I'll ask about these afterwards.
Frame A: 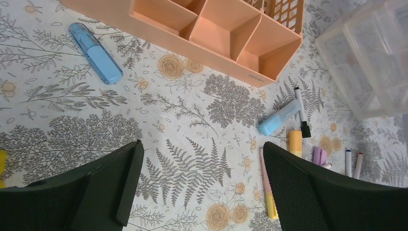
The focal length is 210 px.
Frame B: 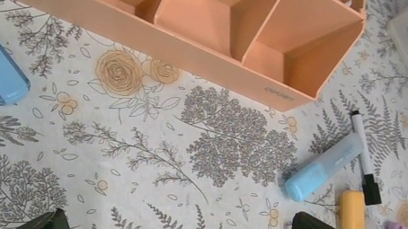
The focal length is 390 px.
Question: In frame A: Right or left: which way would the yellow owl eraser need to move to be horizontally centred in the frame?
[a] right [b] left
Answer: b

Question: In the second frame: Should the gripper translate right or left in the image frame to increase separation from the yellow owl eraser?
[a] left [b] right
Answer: a

